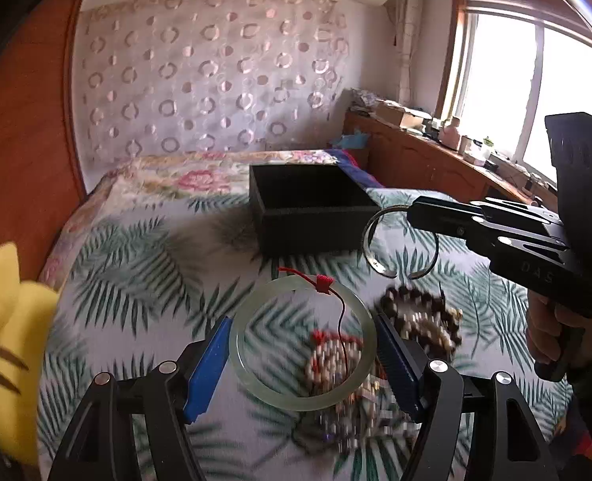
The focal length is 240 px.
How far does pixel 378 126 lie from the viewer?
175.0cm

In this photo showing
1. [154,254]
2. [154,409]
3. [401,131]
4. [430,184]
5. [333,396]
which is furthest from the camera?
[401,131]

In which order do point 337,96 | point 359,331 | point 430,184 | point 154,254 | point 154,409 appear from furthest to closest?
1. point 337,96
2. point 430,184
3. point 154,254
4. point 359,331
5. point 154,409

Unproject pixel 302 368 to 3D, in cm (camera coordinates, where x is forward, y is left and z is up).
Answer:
(16.1, -0.4, -9.4)

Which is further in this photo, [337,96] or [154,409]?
[337,96]

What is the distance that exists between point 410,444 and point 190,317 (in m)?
0.201

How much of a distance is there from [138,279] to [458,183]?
1.538 m

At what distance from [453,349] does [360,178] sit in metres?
1.171

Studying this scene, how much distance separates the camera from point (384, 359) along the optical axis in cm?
9.2

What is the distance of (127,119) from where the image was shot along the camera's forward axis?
4.749 ft

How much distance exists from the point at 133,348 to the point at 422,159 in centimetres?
172.0

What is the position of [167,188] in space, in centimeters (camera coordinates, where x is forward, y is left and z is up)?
(95.8, 56.8, 23.8)

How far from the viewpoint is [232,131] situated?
188.5 centimetres

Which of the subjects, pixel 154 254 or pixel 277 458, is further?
pixel 154 254

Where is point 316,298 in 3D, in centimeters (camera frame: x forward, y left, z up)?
(21.6, -1.8, -5.3)

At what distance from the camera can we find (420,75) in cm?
159.2

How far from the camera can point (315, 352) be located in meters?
0.169

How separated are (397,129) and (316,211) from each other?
1.721 m

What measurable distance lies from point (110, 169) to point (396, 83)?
2.623 m

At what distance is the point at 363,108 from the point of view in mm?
1931

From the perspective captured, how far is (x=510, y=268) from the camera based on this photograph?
0.277 feet

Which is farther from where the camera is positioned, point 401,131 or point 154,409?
point 401,131

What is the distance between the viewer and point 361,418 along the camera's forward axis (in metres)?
0.130
